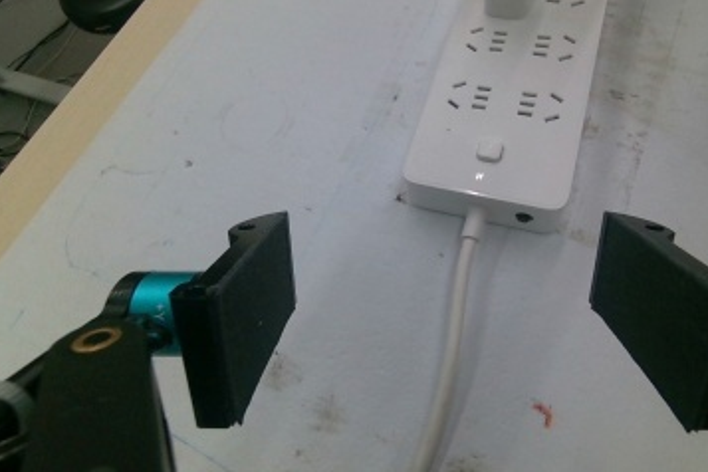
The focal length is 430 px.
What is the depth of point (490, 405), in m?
0.197
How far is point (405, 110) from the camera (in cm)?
28.2
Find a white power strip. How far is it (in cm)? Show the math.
Pixel: (498, 131)
Edge pixels: (433, 86), (583, 116)
Span in the image = sqrt((583 - 433)^2 + (116 - 86)^2) = 153 px
Real span ≈ 8.3 cm
Depth = focal length * real span / span in the image = 430 * 8.3 / 153 = 23.3 cm
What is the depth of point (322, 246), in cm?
24.8
